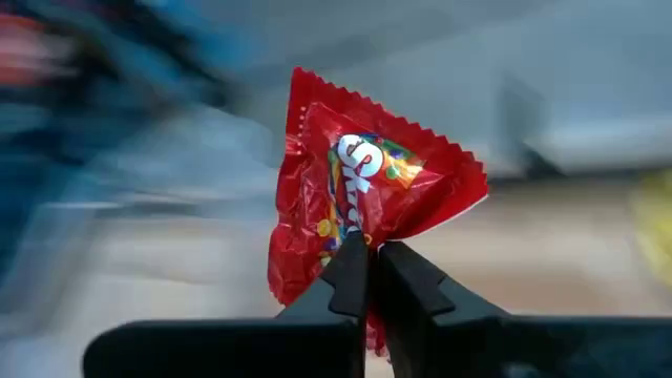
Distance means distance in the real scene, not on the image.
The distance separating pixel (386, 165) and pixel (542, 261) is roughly 20 centimeters.
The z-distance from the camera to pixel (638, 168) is 24 centimeters.
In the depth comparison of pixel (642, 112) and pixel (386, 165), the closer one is pixel (386, 165).
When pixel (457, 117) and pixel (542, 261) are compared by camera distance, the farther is pixel (457, 117).
